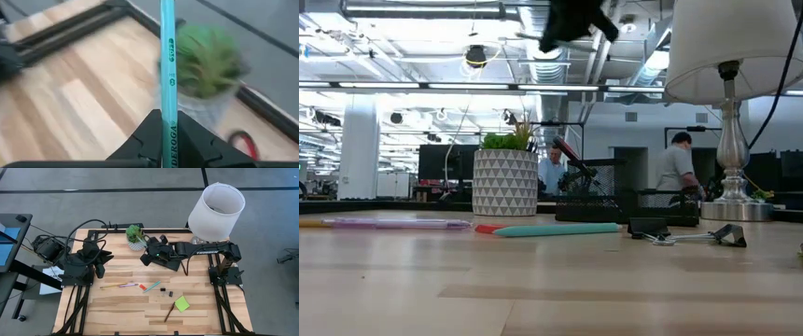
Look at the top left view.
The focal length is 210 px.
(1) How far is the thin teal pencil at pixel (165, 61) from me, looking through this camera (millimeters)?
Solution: 98
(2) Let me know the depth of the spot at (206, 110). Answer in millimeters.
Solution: 307
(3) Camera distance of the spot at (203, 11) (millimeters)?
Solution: 2022
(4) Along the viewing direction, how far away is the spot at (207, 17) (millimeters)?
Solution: 1959
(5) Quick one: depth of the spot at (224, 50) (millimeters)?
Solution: 295
